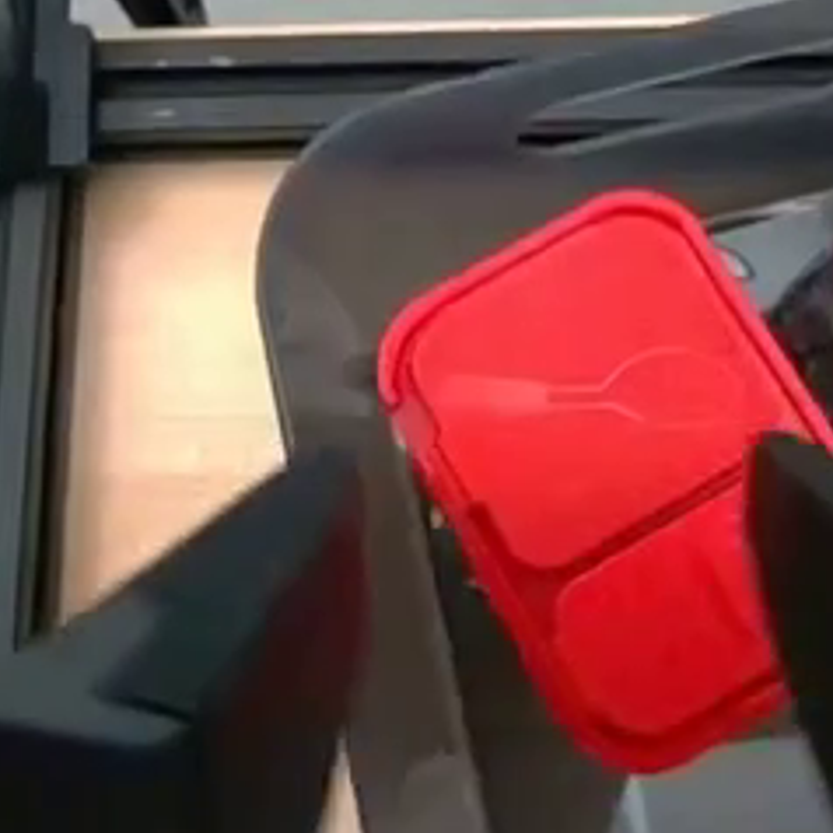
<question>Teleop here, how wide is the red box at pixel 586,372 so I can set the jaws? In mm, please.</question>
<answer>45</answer>
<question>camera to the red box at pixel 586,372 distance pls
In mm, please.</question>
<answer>136</answer>
